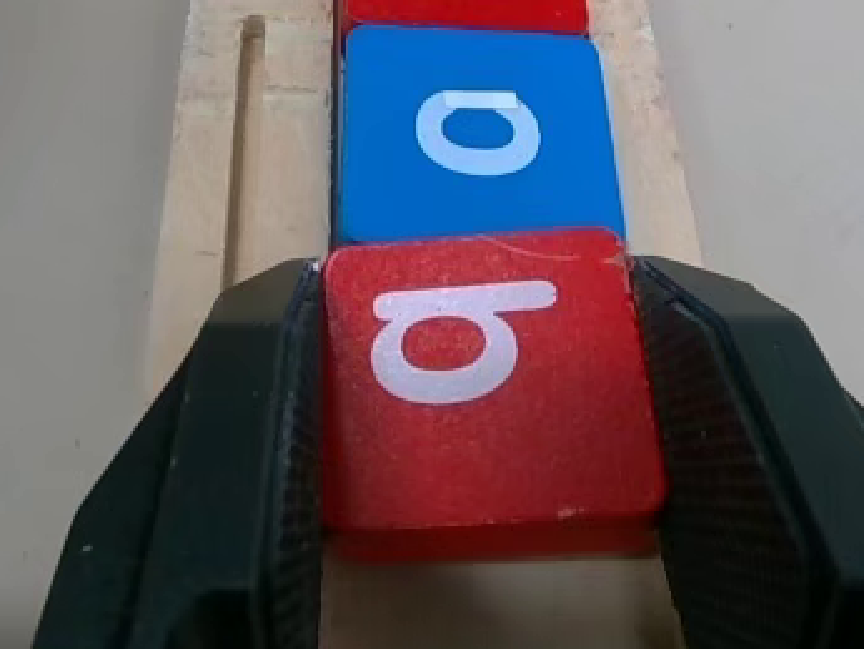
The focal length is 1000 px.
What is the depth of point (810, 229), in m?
0.118
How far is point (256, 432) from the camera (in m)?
0.068
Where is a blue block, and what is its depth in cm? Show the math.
Pixel: (469, 129)
Edges: (339, 134), (609, 134)
Apparent span = 609 - 339 = 270 px
Physical span ≈ 3.0 cm
Distance from the camera = focal length × physical span / apparent span = 1000 × 3.0 / 270 = 11.1 cm
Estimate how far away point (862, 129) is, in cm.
12.7
